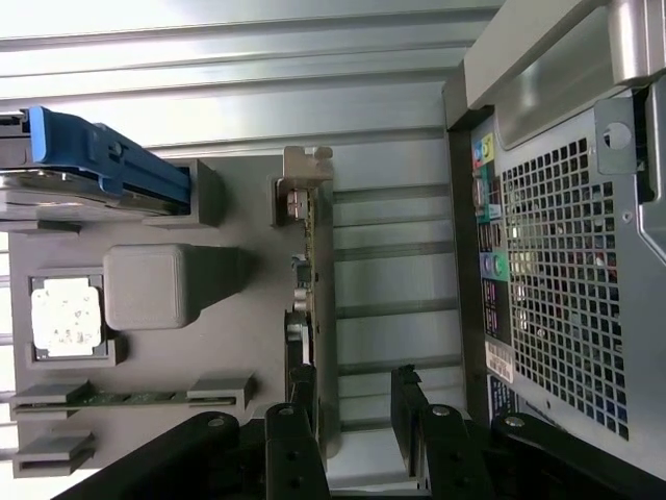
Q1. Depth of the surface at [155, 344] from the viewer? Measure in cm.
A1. 27.6 centimeters, roughly.

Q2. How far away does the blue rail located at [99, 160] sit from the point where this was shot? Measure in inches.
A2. Roughly 5.4 inches from the viewpoint.

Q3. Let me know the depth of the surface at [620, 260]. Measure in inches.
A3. It's 5.5 inches away.

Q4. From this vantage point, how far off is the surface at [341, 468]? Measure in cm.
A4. The surface at [341, 468] sits about 28.6 centimeters away.

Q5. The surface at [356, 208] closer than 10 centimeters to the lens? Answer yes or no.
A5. no

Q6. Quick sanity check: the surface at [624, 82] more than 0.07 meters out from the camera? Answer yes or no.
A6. yes

